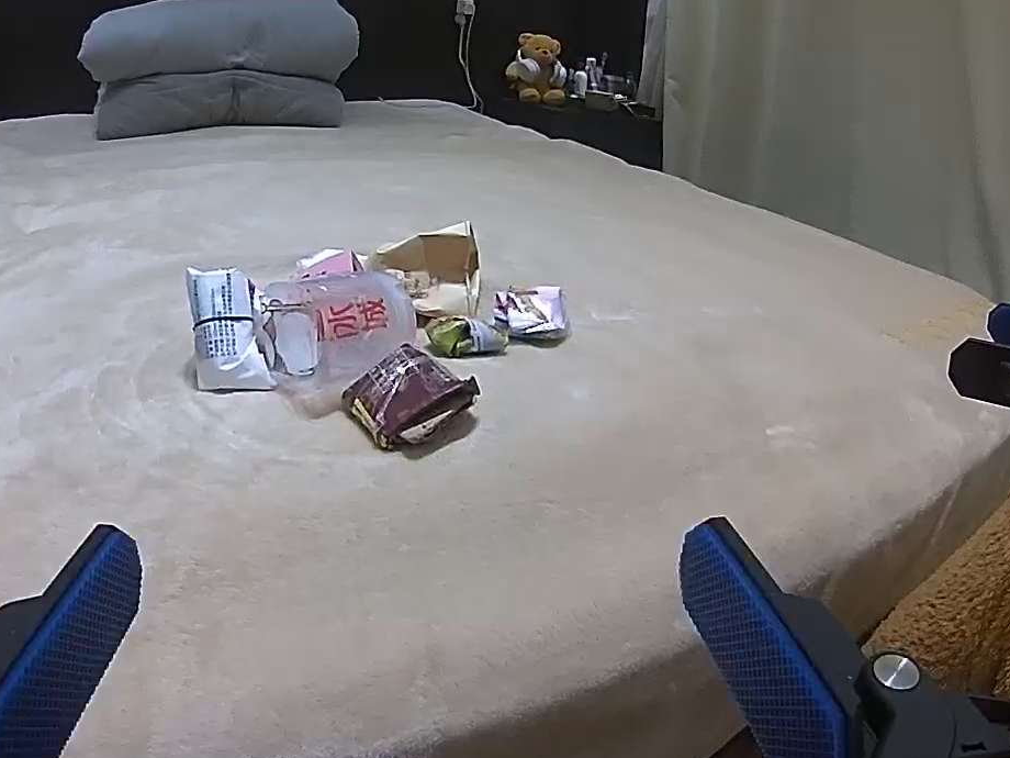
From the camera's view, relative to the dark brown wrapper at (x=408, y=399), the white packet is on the left.
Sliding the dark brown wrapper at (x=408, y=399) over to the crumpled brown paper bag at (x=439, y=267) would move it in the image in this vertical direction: up.
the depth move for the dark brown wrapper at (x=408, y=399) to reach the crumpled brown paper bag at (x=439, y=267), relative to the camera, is farther
